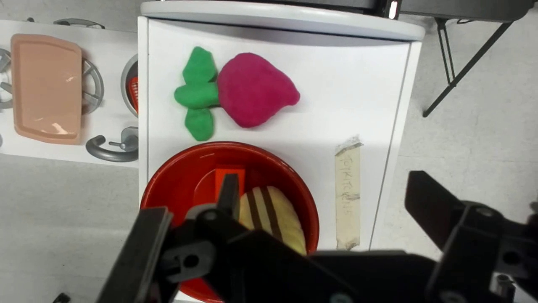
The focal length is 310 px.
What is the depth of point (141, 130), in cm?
30.6
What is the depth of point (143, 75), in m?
0.291
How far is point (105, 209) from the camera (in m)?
1.269
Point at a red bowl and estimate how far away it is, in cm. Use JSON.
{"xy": [180, 188], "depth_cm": 29.6}
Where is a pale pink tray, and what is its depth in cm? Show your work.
Location: (45, 56)
Edge pixels: (46, 35), (46, 142)
Apparent span = 142 - 35 = 107 px
Physical span ≈ 22.4 cm
Depth = focal length · physical span / apparent span = 310 · 22.4 / 107 = 64.9 cm
